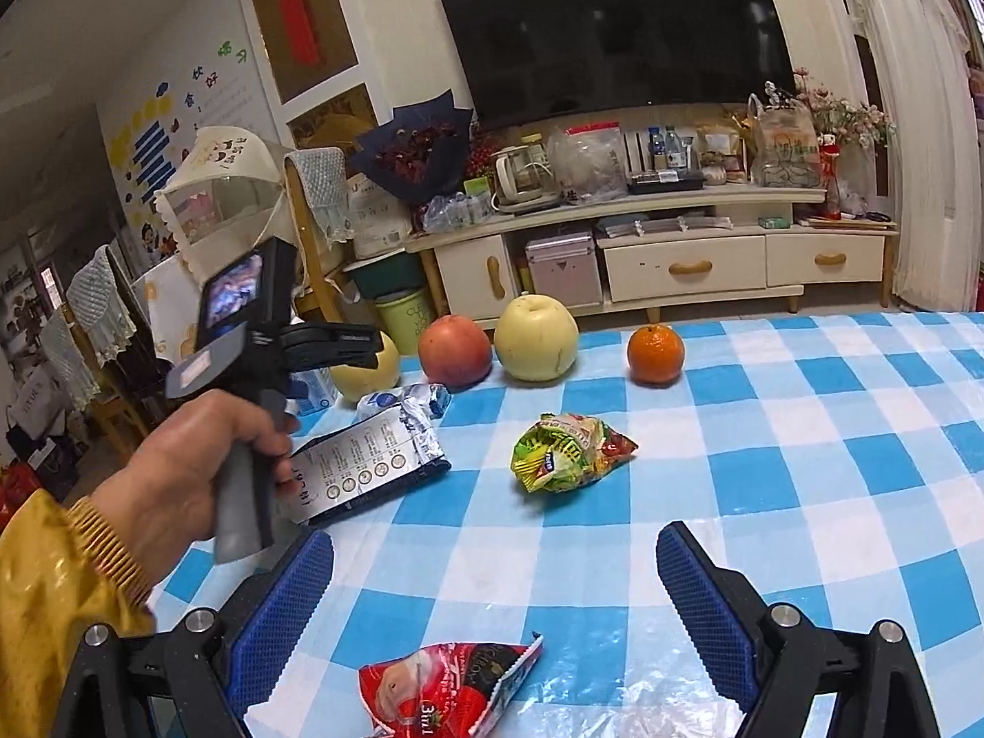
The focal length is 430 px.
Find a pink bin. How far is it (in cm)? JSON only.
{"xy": [562, 263], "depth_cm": 126.0}
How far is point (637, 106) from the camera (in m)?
1.153
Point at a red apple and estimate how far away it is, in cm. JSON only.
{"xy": [455, 351], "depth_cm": 40.6}
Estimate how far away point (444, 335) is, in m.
0.408
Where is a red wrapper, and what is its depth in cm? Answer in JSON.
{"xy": [435, 702], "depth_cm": 15.6}
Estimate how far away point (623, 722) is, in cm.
15.0
